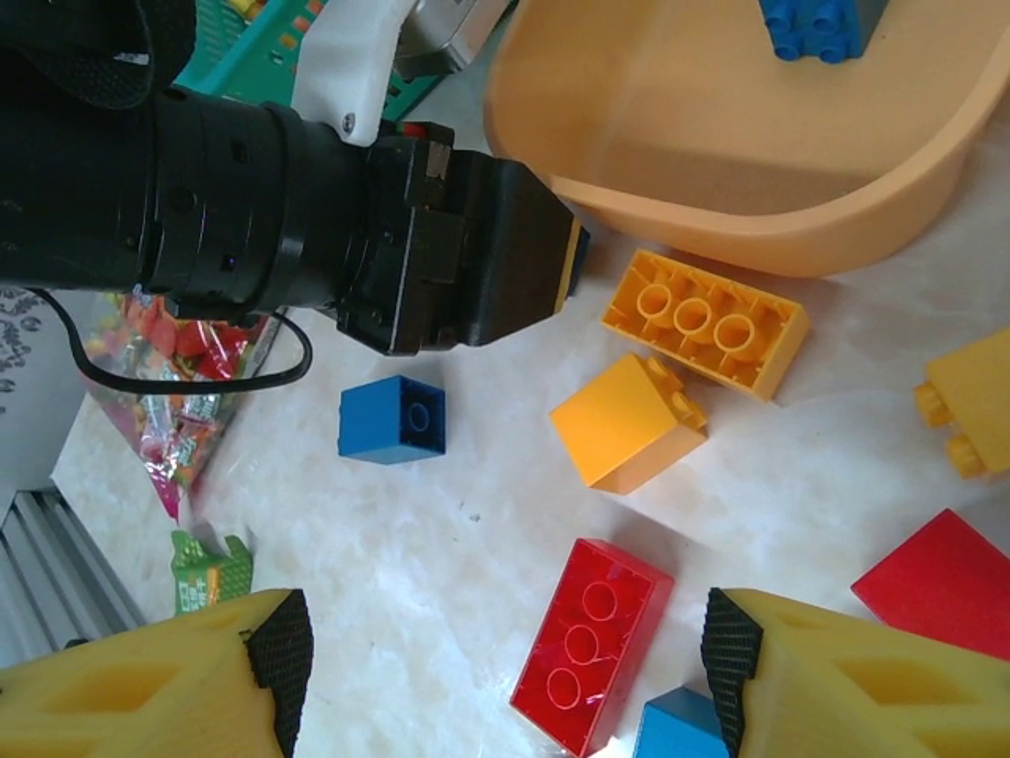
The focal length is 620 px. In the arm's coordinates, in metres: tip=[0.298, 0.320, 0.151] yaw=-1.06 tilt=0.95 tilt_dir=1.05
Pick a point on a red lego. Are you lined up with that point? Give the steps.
Red lego: pixel (608, 604)
Where the gripper would land if lowered vertically: (755, 605)
Gap right in the picture ≈ -0.042 m
Gap up in the picture ≈ 0.001 m
Picture right, in the arm's axes = (cos(yaw), sin(yaw)) = (cos(-1.06), sin(-1.06)) = (0.489, -0.872)
Picture up, in the arm's axes = (-sin(yaw), cos(yaw)) = (0.872, 0.489)
Move = gap right × picture right + gap up × picture up = -0.042 × (0.489, -0.872) + 0.001 × (0.872, 0.489) = (-0.020, 0.037) m
Target = tip + move = (0.298, 0.320) + (-0.020, 0.037) = (0.278, 0.357) m
Distance to move = √((-0.020)² + 0.037²) = 0.042 m
Lined up (within 0.02 m)? 0.042 ≥ 0.02, so no
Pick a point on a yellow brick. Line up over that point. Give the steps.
Yellow brick: pixel (966, 390)
Where the gripper would land if lowered vertically: (755, 605)
Gap right in the picture ≈ 0.067 m
Gap up in the picture ≈ 0.052 m
Picture right, in the arm's axes = (cos(yaw), sin(yaw)) = (cos(-1.06), sin(-1.06)) = (0.489, -0.872)
Picture up, in the arm's axes = (-sin(yaw), cos(yaw)) = (0.872, 0.489)
Move = gap right × picture right + gap up × picture up = 0.067 × (0.489, -0.872) + 0.052 × (0.872, 0.489) = (0.078, -0.033) m
Target = tip + move = (0.298, 0.320) + (0.078, -0.033) = (0.376, 0.287) m
Distance to move = √(0.078² + (-0.033)²) = 0.085 m
Lined up before moving (within 0.02 m)? 0.085 ≥ 0.02, so no
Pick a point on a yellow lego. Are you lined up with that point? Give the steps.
Yellow lego: pixel (734, 332)
Where the gripper would land if lowered vertically: (755, 605)
Gap right in the picture ≈ 0.009 m (measured in the arm's xy plane; from this camera angle, the point appears left of the landing spot)
Gap up in the picture ≈ 0.086 m
Picture right, in the arm's axes = (cos(yaw), sin(yaw)) = (cos(-1.06), sin(-1.06)) = (0.489, -0.872)
Picture up, in the arm's axes = (-sin(yaw), cos(yaw)) = (0.872, 0.489)
Move = gap right × picture right + gap up × picture up = 0.009 × (0.489, -0.872) + 0.086 × (0.872, 0.489) = (0.079, 0.034) m
Target = tip + move = (0.298, 0.320) + (0.079, 0.034) = (0.377, 0.354) m
Distance to move = √(0.079² + 0.034²) = 0.086 m
Lined up (within 0.02 m)? 0.086 ≥ 0.02, so no
